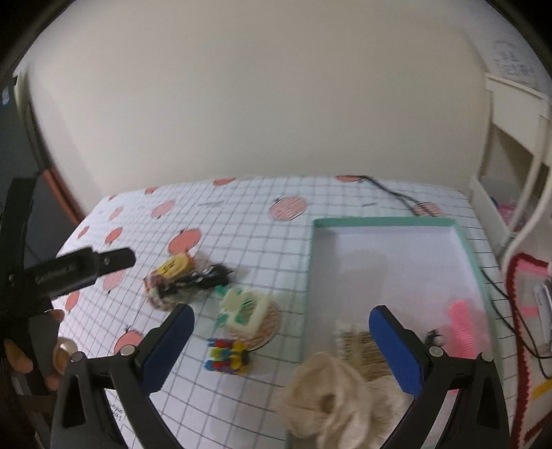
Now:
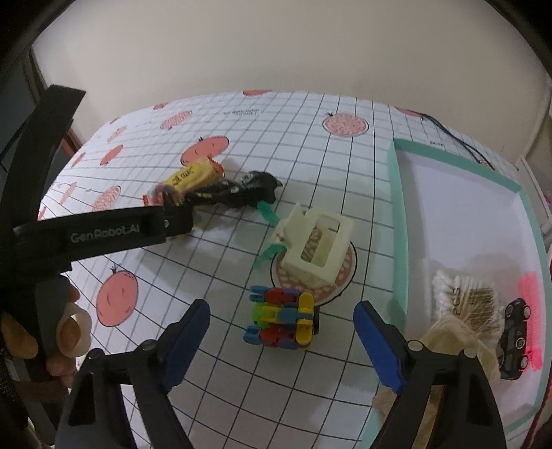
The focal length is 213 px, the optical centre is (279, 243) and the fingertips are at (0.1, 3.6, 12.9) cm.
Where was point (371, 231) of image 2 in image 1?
[292, 297]
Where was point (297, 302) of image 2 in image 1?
[231, 347]
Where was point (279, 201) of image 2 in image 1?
[231, 283]
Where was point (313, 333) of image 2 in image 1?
[242, 364]
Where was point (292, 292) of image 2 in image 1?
[228, 341]
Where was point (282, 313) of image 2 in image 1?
[222, 352]
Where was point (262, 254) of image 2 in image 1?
[218, 319]
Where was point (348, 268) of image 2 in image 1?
[275, 325]
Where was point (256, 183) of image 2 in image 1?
[215, 272]
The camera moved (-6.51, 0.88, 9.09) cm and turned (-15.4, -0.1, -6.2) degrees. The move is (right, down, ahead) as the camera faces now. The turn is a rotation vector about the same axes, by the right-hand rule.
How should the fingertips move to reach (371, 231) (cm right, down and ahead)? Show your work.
Match in image 1: (292, 297)
Lens distortion: too large to triangulate
Estimated depth ≈ 16.9 cm
Right of the camera ≈ 7.9 cm
Down from the camera ≈ -1.0 cm
Offset = (right, down, depth) - fingertips = (7.9, -1.0, 16.9) - (0.1, 3.6, 12.9) = (7.8, -4.6, 4.0) cm
Between the fingers? no
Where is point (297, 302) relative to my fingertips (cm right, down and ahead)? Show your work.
Match in image 1: (231, 347)
Lens distortion: too large to triangulate
Estimated depth ≈ 12.0 cm
Right of the camera = (x - centre x) × depth / focal length = (297 - 279) × 12.0 / 213 = 1.0 cm
Down from the camera = (y - centre y) × depth / focal length = (302 - 243) × 12.0 / 213 = 3.3 cm
Offset = (right, down, depth) - fingertips = (1.0, 3.3, 12.0) - (0.1, 3.6, 12.9) = (0.9, -0.3, -0.9) cm
Between the fingers? yes
